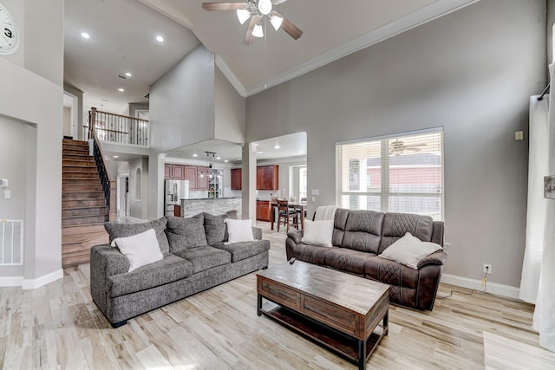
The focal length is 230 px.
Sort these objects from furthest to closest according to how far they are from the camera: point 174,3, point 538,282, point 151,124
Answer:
point 151,124, point 174,3, point 538,282

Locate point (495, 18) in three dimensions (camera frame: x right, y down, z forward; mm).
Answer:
(2667, -2036, 2844)

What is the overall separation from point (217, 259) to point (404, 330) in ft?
7.13

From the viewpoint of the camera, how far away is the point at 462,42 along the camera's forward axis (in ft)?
9.98

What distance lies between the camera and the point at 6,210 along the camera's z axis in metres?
3.20

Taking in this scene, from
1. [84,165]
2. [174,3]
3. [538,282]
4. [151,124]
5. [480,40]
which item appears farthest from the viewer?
[151,124]

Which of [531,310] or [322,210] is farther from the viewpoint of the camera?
[322,210]

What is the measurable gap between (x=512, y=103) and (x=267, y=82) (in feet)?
13.9

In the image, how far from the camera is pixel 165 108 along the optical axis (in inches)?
288

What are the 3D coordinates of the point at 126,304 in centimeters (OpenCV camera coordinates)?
(-144, 114, 222)

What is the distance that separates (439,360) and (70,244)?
5201mm

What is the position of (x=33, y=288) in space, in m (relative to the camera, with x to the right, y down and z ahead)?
(-3.16, 1.35, 3.01)

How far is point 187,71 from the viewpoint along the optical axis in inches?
249

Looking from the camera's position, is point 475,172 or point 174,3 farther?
point 174,3

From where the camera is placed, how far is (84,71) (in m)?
7.06

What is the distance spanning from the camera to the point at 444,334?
6.89 ft

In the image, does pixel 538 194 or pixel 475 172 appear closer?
pixel 538 194

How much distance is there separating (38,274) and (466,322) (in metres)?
5.12

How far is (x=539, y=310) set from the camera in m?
2.10

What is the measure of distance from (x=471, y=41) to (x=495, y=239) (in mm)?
2532

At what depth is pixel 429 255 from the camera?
8.34ft

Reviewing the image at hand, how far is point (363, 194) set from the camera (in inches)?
158

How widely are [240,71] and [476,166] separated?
191 inches
